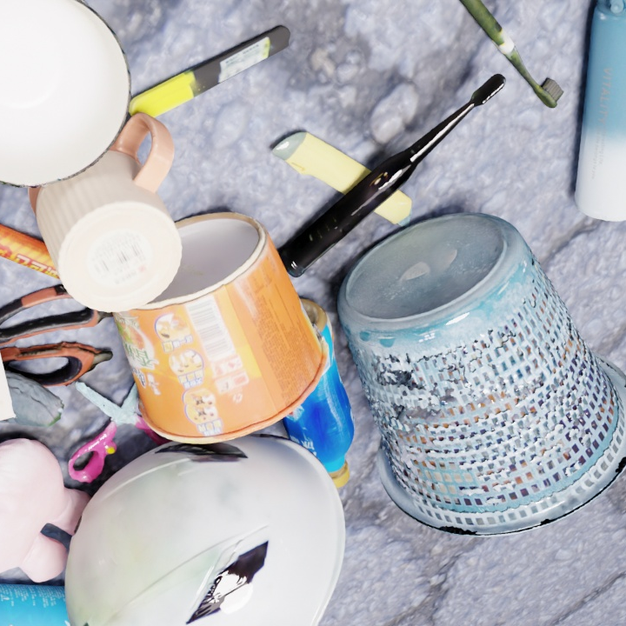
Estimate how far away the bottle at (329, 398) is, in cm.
72.4
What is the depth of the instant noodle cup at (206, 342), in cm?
58.1
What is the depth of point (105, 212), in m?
0.48
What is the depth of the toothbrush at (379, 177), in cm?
61.1
